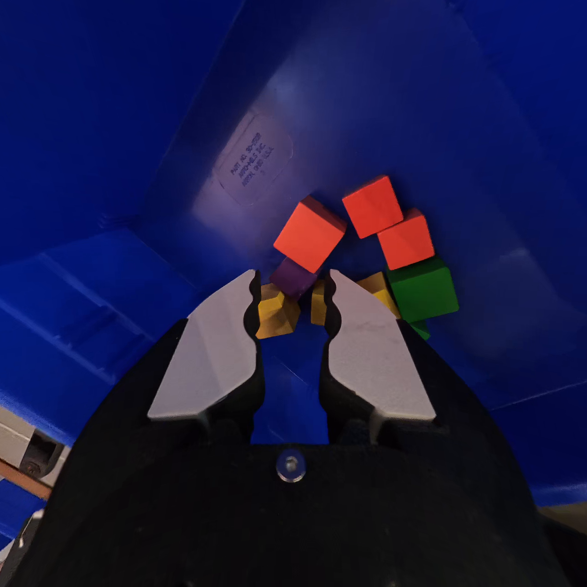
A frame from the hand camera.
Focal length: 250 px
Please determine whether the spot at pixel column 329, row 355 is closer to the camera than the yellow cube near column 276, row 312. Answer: Yes.
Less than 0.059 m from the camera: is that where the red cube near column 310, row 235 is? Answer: No.
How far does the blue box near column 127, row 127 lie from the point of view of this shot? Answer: Approx. 10.5 cm.
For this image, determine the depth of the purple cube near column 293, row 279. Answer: Approx. 13.2 cm.
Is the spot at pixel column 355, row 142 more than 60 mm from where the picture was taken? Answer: Yes.
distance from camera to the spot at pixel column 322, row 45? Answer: Approx. 10.1 cm.
